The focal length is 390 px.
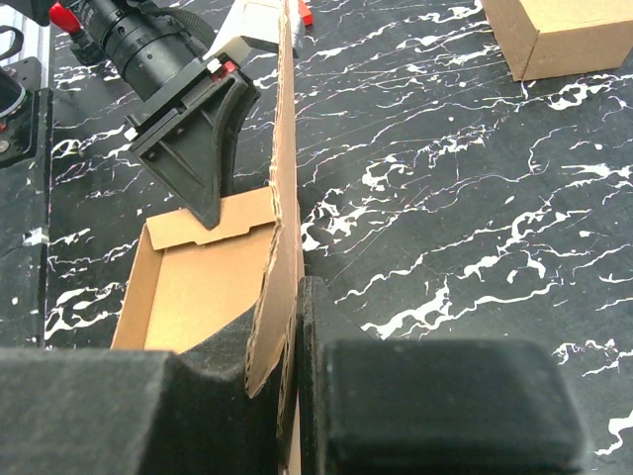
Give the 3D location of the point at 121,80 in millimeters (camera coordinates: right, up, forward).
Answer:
(-250, 205, 492)

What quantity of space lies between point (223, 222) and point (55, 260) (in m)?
0.180

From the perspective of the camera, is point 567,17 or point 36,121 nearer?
point 567,17

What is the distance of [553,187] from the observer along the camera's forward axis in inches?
12.61

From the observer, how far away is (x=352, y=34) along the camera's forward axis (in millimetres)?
458

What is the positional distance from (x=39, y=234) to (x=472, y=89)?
46.2 cm

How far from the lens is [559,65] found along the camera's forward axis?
1.196ft

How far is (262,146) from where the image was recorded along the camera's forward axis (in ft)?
1.297

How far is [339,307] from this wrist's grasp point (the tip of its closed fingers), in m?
0.158

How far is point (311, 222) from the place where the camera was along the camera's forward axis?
34.3 centimetres

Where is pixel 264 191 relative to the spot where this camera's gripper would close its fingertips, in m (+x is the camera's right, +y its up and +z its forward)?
(-0.036, 0.058, 0.173)

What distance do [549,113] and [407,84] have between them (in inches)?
5.39

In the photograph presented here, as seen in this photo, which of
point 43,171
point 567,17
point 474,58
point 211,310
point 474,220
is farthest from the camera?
point 43,171

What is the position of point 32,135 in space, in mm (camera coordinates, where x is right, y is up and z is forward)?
(-343, 127, 462)

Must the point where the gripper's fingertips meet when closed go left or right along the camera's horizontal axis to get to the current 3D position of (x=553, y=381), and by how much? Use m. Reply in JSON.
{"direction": "right", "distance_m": 0.028}

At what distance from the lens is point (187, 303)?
30.5 cm

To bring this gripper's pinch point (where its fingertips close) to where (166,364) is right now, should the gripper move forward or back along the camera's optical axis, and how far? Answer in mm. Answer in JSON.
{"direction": "back", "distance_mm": 114}

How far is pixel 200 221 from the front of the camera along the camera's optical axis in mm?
322

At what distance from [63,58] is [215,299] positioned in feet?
1.553

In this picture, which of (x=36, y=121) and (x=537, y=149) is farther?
(x=36, y=121)

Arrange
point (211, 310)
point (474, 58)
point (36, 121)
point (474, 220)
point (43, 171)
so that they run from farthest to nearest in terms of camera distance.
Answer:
point (36, 121) > point (43, 171) > point (474, 58) > point (474, 220) > point (211, 310)

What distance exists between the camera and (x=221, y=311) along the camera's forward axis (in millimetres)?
296

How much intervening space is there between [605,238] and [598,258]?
19 millimetres

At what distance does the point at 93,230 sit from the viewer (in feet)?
1.248

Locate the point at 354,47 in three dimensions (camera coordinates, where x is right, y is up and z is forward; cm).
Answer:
(4.3, 22.2, 44.5)

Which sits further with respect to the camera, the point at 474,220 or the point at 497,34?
the point at 497,34

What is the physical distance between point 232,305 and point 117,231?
162 millimetres
